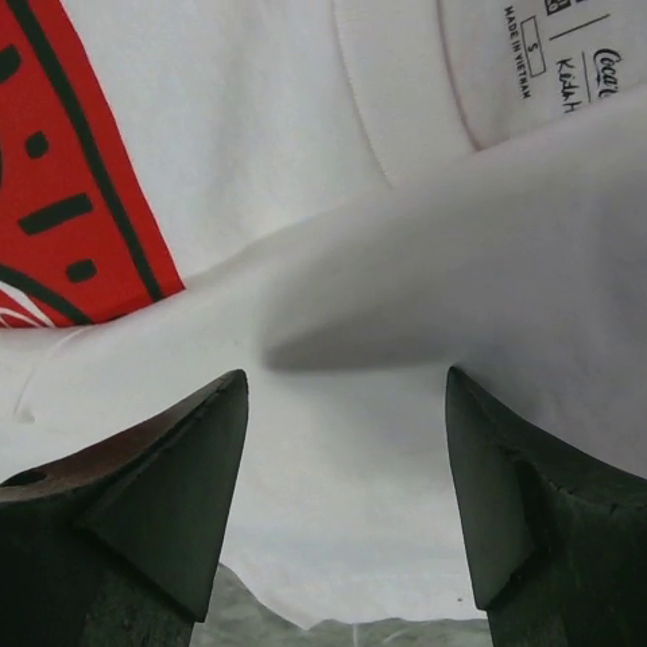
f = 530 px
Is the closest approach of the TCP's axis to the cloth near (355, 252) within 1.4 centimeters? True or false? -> false
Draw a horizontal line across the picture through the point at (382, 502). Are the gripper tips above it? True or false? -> true
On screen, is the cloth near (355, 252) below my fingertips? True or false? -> false
